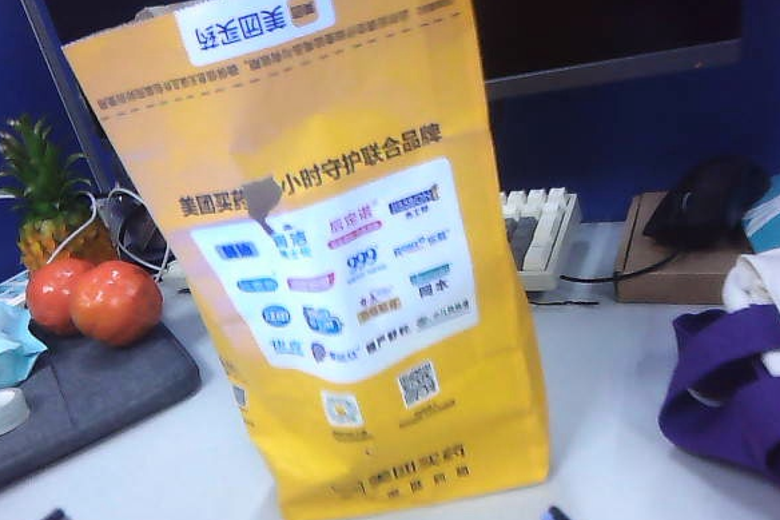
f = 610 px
* **axial distance tip to the yellow paper bag seen at 345,230:** 16 cm.
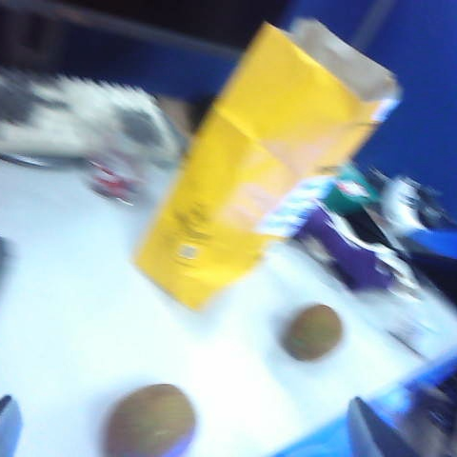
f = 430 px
* **axial distance tip to the kiwifruit seen at 310,331:** 28 cm.
